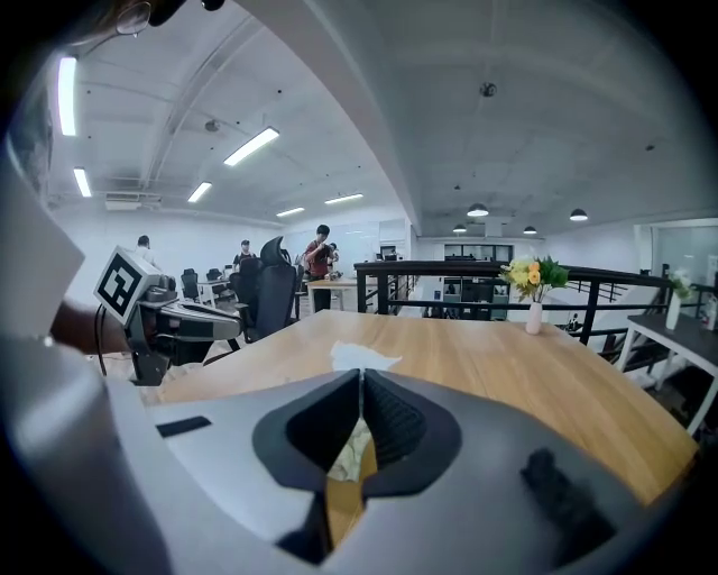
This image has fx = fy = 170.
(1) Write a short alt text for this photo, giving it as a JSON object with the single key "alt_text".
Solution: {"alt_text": "Fisheye view from a gripper over a wooden table in a bright office, with people in the background"}
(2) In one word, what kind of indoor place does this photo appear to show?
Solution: Office
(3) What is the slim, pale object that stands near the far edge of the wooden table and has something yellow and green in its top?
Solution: It is a vase holding flowers.
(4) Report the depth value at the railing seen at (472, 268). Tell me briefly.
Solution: Close to 791 mm.
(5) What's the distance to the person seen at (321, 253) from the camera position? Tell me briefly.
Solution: Close to 2427 mm.
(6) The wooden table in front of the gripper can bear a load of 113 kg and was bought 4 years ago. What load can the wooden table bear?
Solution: 113 kg
